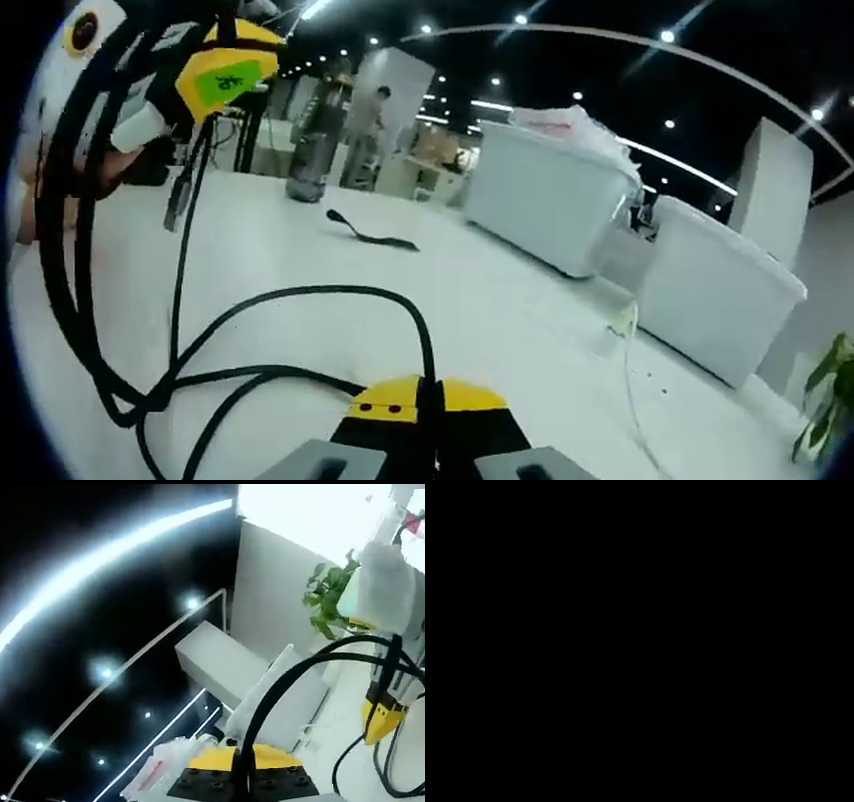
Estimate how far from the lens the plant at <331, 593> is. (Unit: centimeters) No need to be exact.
Roughly 72 centimeters
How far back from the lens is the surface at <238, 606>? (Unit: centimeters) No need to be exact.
Roughly 424 centimeters
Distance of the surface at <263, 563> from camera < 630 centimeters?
Yes
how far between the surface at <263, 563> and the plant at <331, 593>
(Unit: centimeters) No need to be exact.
Roughly 258 centimeters
